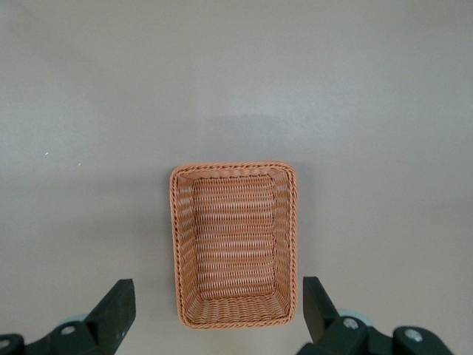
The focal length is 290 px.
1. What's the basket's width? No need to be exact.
0.24m
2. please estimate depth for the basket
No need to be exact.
0.61m
